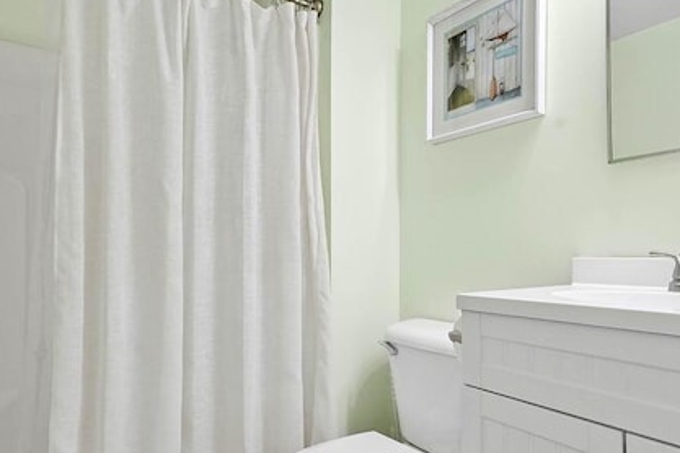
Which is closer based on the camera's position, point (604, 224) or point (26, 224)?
point (604, 224)

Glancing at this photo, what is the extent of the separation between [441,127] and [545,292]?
31.6 inches

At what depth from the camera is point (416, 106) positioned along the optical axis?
176cm

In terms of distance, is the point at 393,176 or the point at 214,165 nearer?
the point at 214,165

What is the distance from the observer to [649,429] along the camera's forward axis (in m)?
0.65

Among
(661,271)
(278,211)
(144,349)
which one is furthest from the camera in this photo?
(278,211)

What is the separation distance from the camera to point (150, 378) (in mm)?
1284

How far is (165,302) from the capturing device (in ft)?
4.23

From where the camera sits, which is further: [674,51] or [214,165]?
[214,165]

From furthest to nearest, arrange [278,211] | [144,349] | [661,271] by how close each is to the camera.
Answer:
[278,211] > [144,349] > [661,271]

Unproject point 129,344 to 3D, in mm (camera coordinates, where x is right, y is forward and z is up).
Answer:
(-579, 1257, -329)

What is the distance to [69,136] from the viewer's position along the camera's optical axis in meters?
1.21

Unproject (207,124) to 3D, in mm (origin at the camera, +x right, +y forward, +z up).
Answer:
(-407, 1446, 311)

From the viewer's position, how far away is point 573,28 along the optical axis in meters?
1.29

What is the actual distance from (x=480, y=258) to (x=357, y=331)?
52 cm

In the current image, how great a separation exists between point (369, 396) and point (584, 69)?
127cm

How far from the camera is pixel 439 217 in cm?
164

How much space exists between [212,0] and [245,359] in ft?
3.70

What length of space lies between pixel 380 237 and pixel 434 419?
695 mm

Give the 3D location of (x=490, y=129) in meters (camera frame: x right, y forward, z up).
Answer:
(0.48, 1.47, 0.30)

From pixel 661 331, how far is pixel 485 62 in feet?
3.58

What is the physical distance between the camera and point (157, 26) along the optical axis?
134 centimetres

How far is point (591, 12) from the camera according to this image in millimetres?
1251
